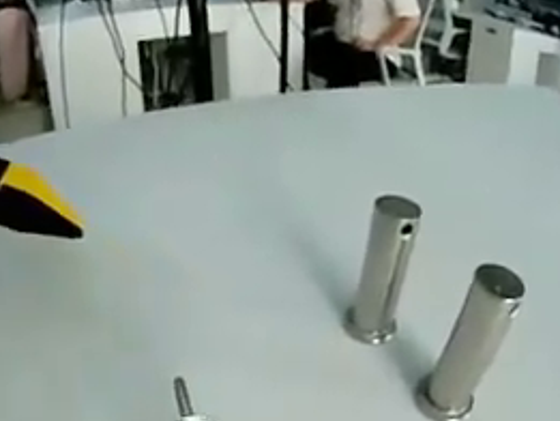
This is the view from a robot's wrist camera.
Report the depth value at the surface at (116, 209).
about 11.3 inches

Need to know the nearer one: the surface at (254, 84) or the surface at (554, 149).
the surface at (554, 149)

the surface at (352, 166) further from lens than the surface at (516, 78)
no

